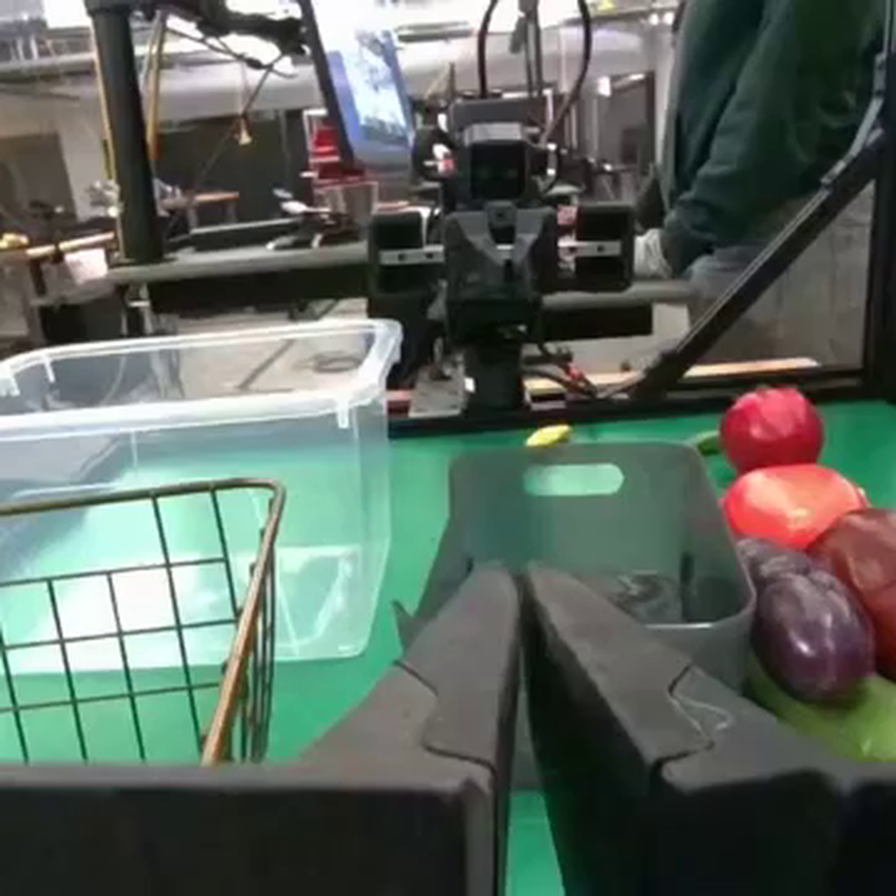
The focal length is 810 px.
(1) Vector, fingertips to the purple eggplant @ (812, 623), camera axes x right, y down, z forward, centimeters.
Solution: (12.2, 4.1, 18.0)
(2) Where does the green cucumber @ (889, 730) lie, in centimeters, relative to the point between the gripper's closed fingertips? Use camera axes x right, y down, z forward.
Solution: (14.3, 7.5, 16.5)
